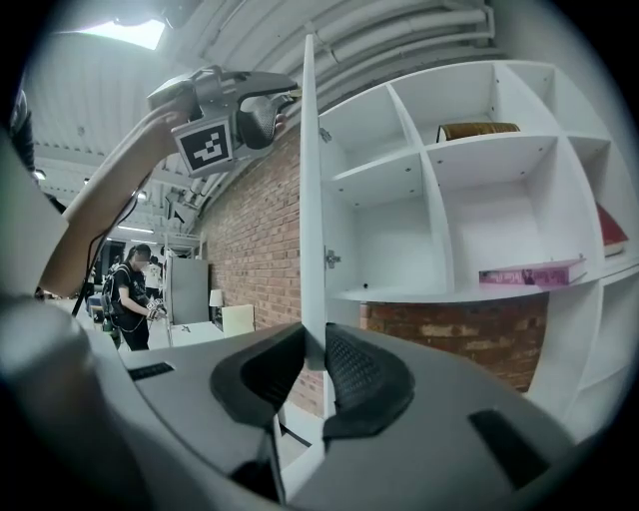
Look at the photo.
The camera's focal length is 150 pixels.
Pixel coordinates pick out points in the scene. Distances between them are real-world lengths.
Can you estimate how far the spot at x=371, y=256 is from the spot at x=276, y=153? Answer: About 124.0 cm, straight-line.
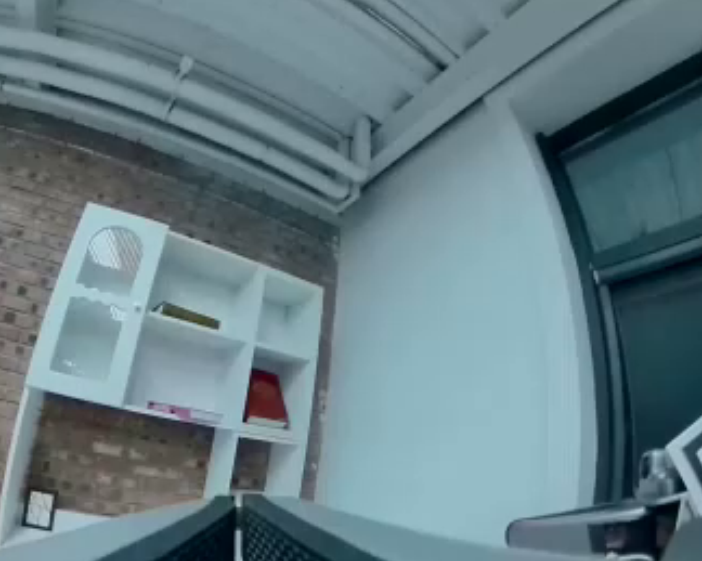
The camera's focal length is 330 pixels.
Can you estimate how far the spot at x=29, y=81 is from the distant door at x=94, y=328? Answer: About 133.7 cm, straight-line.
